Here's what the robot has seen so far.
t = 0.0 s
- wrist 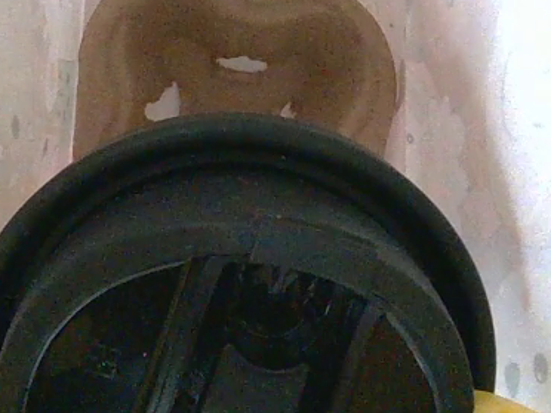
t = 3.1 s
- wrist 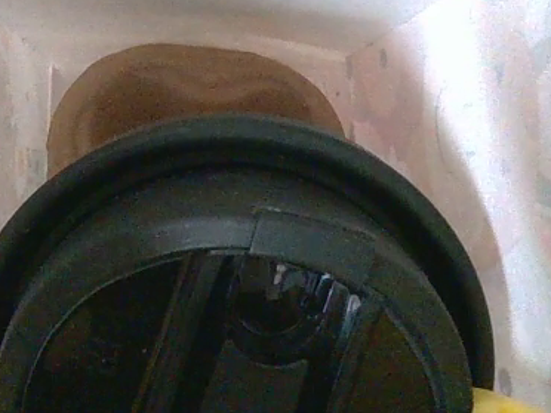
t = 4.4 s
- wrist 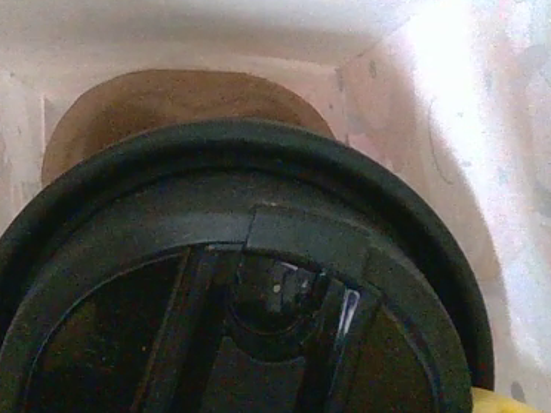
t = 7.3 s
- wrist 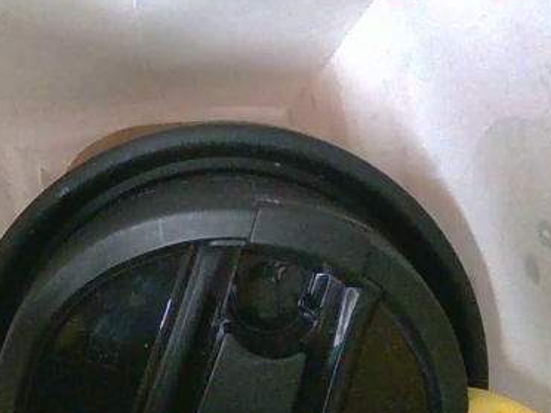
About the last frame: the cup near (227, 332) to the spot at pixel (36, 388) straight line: 27mm
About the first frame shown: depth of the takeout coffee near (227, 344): 77mm
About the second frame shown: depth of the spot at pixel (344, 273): 75mm
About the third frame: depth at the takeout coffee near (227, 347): 77mm
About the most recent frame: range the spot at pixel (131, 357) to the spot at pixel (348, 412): 31mm
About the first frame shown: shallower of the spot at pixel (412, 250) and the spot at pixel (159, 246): the spot at pixel (159, 246)
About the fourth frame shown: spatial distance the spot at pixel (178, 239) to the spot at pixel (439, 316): 37mm
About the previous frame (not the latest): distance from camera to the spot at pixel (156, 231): 74mm
